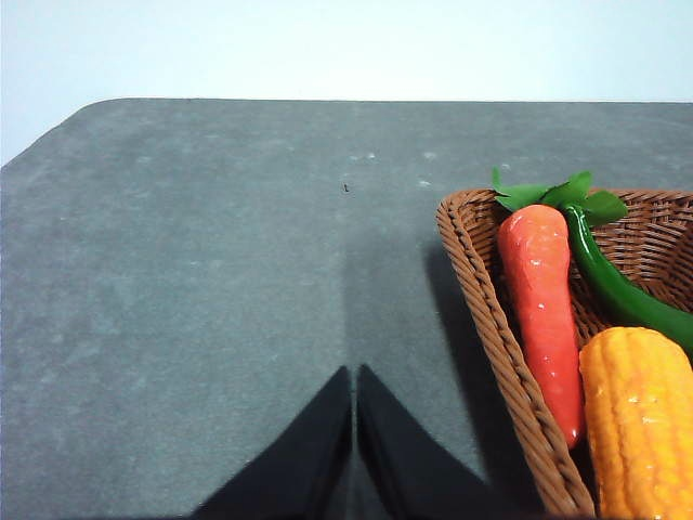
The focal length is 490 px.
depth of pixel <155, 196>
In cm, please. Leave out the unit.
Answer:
45.3
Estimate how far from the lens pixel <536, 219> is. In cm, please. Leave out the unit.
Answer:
29.0
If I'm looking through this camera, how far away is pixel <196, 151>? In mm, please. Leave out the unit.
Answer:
549
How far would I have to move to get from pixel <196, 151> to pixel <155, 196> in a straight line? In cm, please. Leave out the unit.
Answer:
11.5
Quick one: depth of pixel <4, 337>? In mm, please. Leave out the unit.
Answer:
298
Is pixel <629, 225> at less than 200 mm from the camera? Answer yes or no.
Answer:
no
